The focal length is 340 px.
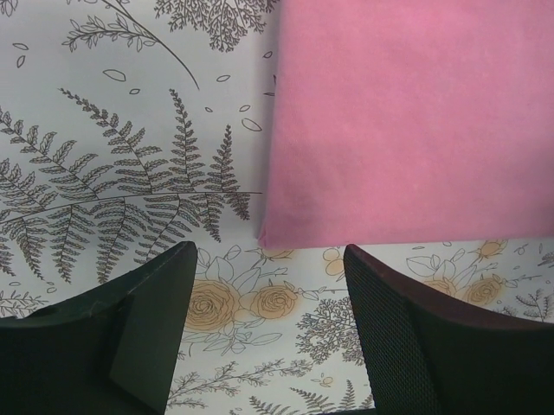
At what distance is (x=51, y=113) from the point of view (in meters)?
0.14

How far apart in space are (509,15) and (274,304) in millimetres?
180

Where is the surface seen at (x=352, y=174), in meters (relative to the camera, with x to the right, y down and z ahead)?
(0.039, -0.017, 0.160)

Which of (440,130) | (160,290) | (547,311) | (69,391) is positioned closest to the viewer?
(69,391)

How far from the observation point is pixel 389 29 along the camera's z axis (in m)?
0.13

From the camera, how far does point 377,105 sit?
0.477 feet

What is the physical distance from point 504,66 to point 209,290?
18.2 centimetres

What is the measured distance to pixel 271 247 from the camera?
173mm

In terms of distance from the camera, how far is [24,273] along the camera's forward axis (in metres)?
0.17

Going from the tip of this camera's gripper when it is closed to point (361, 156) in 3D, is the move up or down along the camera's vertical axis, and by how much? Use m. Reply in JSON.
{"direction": "up", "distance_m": 0.043}

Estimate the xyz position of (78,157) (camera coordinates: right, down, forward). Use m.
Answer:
(-0.085, -0.023, 0.148)

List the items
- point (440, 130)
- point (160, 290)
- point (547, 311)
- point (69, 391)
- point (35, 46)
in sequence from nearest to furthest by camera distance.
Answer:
point (69, 391), point (160, 290), point (35, 46), point (440, 130), point (547, 311)

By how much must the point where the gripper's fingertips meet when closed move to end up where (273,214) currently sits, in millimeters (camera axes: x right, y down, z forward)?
(3, -16, 11)

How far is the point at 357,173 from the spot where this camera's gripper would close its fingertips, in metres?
0.06

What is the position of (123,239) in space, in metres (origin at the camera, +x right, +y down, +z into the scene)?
(-0.074, 0.015, 0.170)

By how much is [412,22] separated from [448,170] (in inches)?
2.90

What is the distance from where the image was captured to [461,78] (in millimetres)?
147

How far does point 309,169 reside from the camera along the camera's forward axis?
6.00 inches

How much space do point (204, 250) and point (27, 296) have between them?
0.10m

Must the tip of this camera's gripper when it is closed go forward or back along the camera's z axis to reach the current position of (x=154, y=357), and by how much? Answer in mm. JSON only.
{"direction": "back", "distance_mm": 49}

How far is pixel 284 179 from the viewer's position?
5.97 inches

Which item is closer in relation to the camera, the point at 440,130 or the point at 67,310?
the point at 67,310

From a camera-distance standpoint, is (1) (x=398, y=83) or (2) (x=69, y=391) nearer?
(2) (x=69, y=391)

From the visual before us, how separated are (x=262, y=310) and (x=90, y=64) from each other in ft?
0.51

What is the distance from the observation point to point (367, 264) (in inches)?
4.51

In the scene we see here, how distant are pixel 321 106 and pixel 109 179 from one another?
100 mm

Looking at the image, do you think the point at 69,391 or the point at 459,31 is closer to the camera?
the point at 69,391
